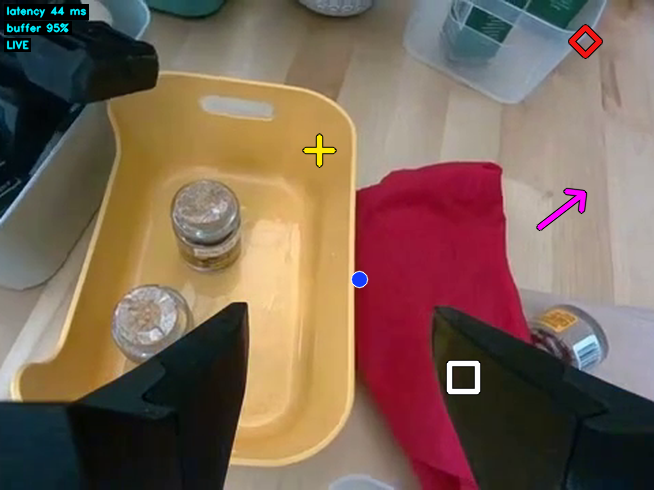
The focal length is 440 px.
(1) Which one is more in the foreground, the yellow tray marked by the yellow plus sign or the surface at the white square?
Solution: the surface at the white square
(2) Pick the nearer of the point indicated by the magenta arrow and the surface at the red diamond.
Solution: the point indicated by the magenta arrow
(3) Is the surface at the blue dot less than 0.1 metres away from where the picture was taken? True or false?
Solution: false
